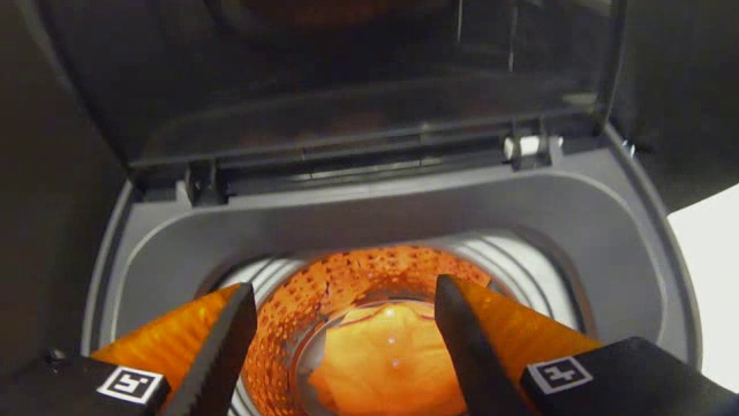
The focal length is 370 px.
As for the washing machine near (x=632, y=254) and the drum near (x=285, y=322), the farther away is the drum.
Looking through the camera, the spot at (x=321, y=195) is about 9.8in away.
The spot at (x=627, y=217) and the spot at (x=443, y=127) differ in depth, and the closer of them is the spot at (x=627, y=217).
The distance from the camera to the spot at (x=100, y=330) comes out to 7.6in.
Looking through the camera, the spot at (x=393, y=217) is about 10.4in away.
From the viewpoint of this photo, the spot at (x=636, y=198) is 8.2in away.
The camera is separated from the spot at (x=427, y=100) by 9.3in.
